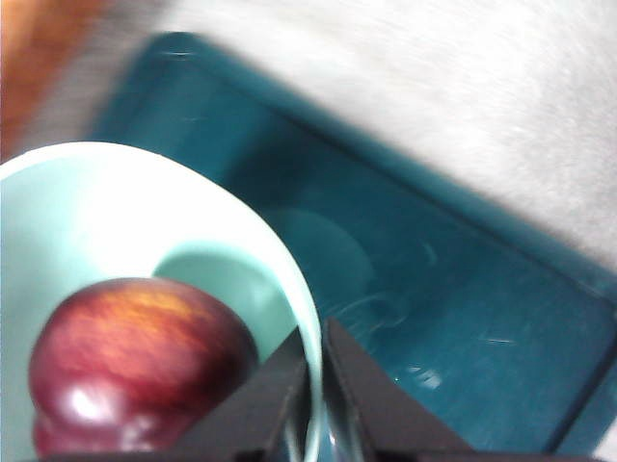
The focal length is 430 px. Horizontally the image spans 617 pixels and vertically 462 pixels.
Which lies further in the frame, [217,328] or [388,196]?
[388,196]

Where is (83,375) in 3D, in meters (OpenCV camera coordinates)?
(-0.054, 0.034, 0.102)

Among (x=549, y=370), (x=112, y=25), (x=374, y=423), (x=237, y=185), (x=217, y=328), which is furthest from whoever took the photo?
(x=112, y=25)

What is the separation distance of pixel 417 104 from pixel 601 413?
149 millimetres

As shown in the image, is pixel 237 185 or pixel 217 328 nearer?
pixel 217 328

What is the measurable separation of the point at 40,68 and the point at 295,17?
124 millimetres

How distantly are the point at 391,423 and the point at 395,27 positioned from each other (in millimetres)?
184

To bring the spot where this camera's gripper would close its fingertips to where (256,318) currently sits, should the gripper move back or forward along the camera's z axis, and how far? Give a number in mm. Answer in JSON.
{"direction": "forward", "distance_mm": 23}

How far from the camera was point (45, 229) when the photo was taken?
0.414 ft

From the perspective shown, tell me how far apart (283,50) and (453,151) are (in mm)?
94

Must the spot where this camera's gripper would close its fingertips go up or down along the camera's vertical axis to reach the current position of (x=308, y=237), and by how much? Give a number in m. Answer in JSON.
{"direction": "up", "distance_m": 0.026}

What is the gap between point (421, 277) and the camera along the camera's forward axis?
19.1 centimetres

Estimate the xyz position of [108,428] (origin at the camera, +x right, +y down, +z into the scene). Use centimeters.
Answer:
(-4.8, 4.6, 10.0)

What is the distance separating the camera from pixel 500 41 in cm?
19.5

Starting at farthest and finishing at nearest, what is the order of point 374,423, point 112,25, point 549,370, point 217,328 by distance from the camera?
point 112,25 > point 549,370 > point 217,328 > point 374,423

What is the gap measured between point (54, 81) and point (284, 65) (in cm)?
12.2

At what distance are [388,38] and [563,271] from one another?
0.422ft

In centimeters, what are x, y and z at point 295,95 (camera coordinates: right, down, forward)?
(-1.0, -6.3, 20.5)

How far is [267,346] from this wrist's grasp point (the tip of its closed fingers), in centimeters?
2.9

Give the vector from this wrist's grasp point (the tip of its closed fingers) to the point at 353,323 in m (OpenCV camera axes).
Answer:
(0.016, 0.013, 0.071)

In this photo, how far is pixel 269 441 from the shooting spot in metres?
0.069

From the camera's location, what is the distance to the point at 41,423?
0.354ft

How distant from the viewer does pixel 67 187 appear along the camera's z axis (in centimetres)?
11.7

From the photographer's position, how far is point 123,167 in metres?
0.113

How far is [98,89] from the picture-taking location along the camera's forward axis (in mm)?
227

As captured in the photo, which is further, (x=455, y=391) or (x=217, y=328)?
(x=455, y=391)

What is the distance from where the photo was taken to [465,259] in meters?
0.188
